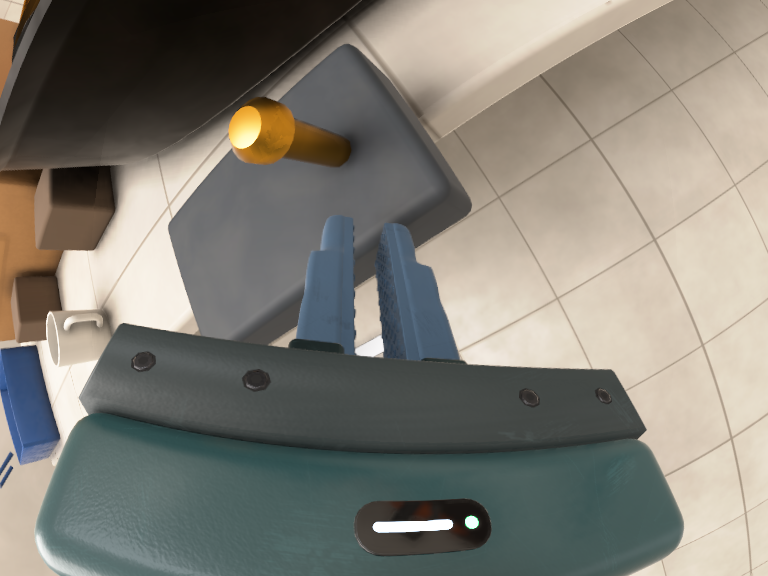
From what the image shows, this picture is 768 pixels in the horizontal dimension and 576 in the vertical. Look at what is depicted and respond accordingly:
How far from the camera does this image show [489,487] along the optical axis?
0.161ft

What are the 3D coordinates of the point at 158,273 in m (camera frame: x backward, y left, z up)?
(-0.417, 0.287, 0.018)

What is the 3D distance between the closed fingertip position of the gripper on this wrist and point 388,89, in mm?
95

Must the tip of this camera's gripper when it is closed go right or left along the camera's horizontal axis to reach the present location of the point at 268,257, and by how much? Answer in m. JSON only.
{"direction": "left", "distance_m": 0.059}

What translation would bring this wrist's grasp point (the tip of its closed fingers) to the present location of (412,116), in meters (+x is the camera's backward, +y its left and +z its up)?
(-0.050, -0.024, 0.080)

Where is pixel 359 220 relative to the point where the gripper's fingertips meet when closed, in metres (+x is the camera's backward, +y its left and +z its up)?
(-0.031, 0.004, 0.014)

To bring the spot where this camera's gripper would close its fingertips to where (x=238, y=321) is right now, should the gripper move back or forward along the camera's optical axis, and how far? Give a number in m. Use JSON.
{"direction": "forward", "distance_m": 0.072}

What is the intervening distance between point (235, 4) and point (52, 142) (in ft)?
0.709

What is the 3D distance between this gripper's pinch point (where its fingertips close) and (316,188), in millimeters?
61

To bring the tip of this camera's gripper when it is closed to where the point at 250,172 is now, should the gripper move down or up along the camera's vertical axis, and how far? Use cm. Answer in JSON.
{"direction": "up", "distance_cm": 5.3}

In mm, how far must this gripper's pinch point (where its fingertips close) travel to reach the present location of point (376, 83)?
94

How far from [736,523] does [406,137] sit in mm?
1366

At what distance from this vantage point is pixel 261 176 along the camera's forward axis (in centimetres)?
21.1

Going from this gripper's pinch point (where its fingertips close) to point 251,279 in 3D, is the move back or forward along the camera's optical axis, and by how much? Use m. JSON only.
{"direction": "forward", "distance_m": 0.065}

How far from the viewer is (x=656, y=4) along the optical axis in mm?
194

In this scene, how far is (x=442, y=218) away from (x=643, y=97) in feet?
3.163

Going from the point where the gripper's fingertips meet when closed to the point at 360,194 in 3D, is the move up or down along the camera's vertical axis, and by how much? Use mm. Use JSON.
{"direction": "up", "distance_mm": 27}

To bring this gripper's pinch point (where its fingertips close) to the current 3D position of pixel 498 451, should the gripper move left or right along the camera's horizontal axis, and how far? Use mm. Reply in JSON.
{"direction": "right", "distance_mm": 28}

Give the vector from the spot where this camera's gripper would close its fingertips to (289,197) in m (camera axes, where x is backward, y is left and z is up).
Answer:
(-0.050, 0.045, 0.032)

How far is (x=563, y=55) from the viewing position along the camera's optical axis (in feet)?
0.783
